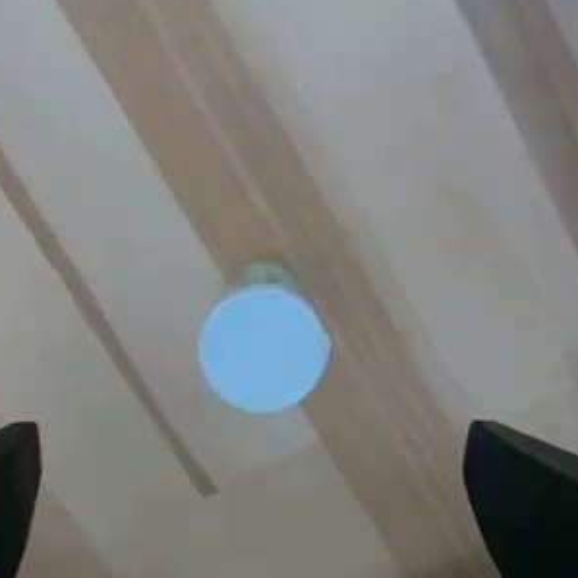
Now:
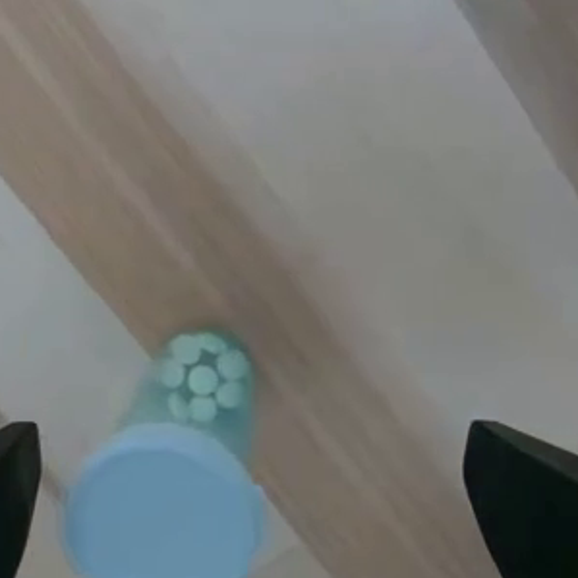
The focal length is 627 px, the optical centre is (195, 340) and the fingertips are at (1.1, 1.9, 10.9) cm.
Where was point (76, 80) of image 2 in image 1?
[206, 70]
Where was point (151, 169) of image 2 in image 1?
[249, 138]
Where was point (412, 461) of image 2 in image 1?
[415, 391]
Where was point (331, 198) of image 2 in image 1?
[375, 170]
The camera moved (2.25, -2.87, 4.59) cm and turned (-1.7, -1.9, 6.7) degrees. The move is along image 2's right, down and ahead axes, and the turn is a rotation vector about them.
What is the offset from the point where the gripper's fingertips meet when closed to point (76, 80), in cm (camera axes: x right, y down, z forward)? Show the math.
Match in image 1: (206, 70)
Lens distortion: small
Without the rotation = (206, 70) rotated by (1.7, 1.9, -6.7) degrees = (194, 47)
Disparity in x = 194 − 76 = 118 px
Pixels from centre = 194 − 195 = -1 px
Depth = (focal length × move right − pixels from centre × move ahead) / disparity = (627 × 2.25 − (-1) × 4.59) / 118 = (1410.75 − (-4.59)) / 118 = 1415.34 / 118 = 12.0 cm
Right of the camera = (x − centre x) × depth / focal length = (76 − 195) × 12.0 / 627 = -2.3 cm
Down from the camera = (y − centre y) × depth / focal length = (80 − 340) × 12.0 / 627 = -5.0 cm
Offset = (right, down, depth) − fingertips = (-2.3, -5.0, 12.0) − (1.1, 1.9, 10.9) = (-3.4, -6.9, 1.1) cm
Would closing now pinch that exact spot? no
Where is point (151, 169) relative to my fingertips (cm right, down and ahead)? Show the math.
Match in image 1: (249, 138)
Lens distortion: small
Without the rotation = (249, 138) rotated by (1.7, 1.9, -6.7) degrees = (245, 110)
Disparity in x = 245 − 151 = 94 px
Pixels from centre = 245 − 195 = 50 px
Depth = (focal length × move right − pixels from centre × move ahead) / disparity = (627 × 2.25 − 50 × 4.59) / 94 = (1410.75 − 229.5) / 94 = 1181.25 / 94 = 12.6 cm
Right of the camera = (x − centre x) × depth / focal length = (151 − 195) × 12.6 / 627 = -0.9 cm
Down from the camera = (y − centre y) × depth / focal length = (169 − 340) × 12.6 / 627 = -3.4 cm
Offset = (right, down, depth) − fingertips = (-0.9, -3.4, 12.6) − (1.1, 1.9, 10.9) = (-2.0, -5.3, 1.7) cm
Would closing now pinch that exact spot? no
